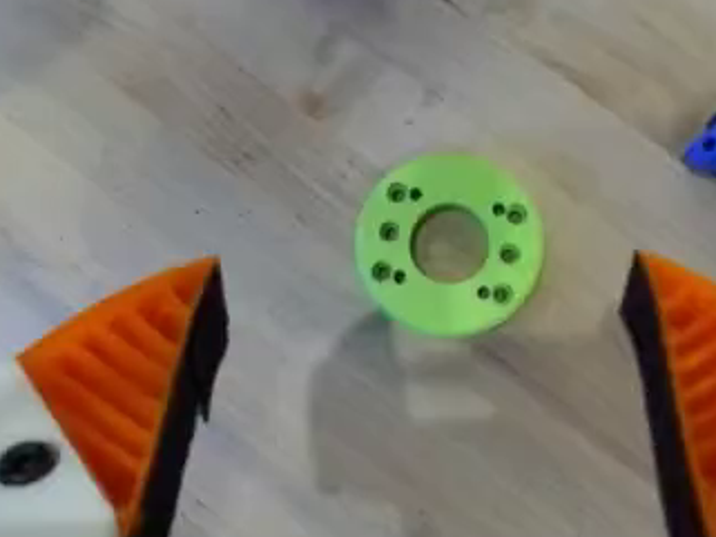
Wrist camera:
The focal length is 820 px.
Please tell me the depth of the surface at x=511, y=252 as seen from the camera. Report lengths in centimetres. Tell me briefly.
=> The surface at x=511, y=252 has a depth from the camera of 38.9 cm.
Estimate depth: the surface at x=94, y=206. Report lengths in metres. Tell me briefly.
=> The range from the camera to the surface at x=94, y=206 is 0.425 m.
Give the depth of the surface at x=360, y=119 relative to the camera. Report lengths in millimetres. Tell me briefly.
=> The camera sees the surface at x=360, y=119 at a depth of 416 mm.
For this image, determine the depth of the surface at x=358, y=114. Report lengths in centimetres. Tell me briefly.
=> The depth of the surface at x=358, y=114 is 41.6 cm.
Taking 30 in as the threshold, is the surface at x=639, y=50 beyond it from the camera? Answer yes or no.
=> no
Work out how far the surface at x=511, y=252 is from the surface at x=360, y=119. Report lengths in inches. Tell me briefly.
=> The surface at x=511, y=252 and the surface at x=360, y=119 sit about 4.1 in from each other.
